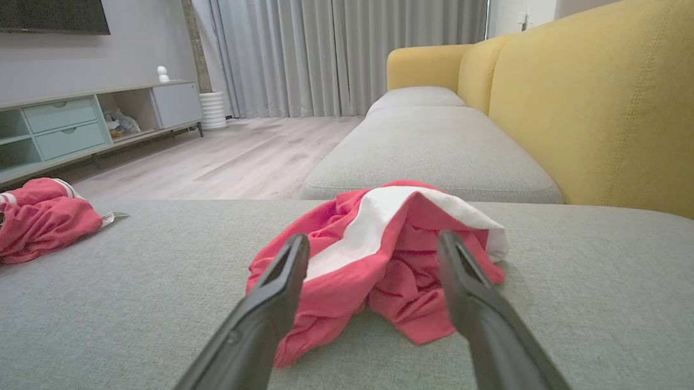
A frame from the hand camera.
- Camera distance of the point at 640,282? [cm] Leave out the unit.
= 26.2
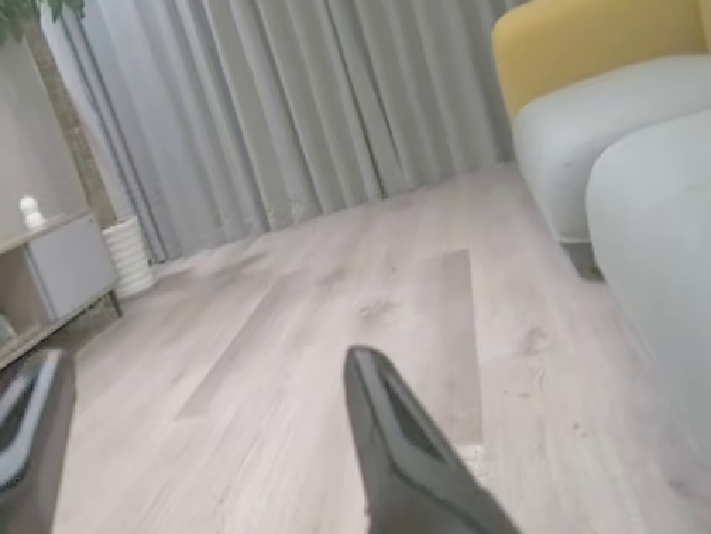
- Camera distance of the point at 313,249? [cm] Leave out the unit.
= 300.5
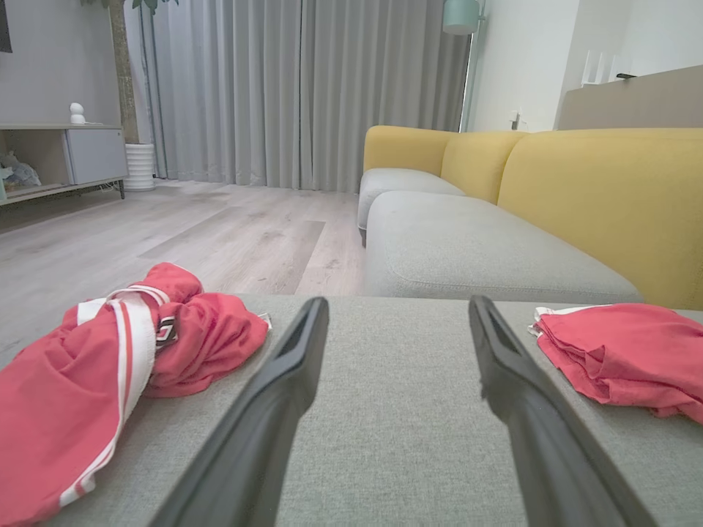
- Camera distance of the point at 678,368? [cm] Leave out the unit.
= 25.2
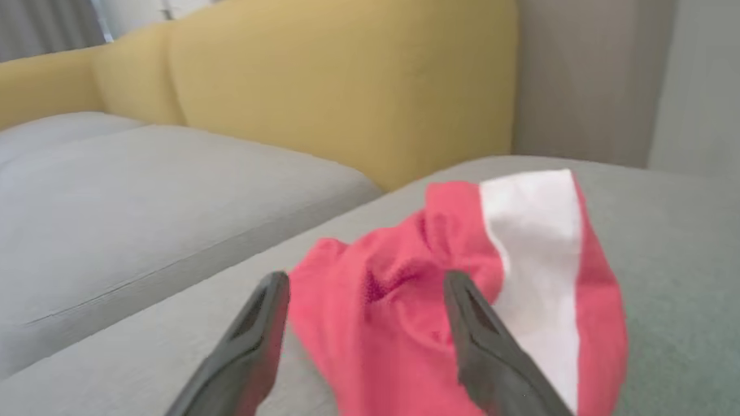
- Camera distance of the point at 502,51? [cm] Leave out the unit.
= 73.8
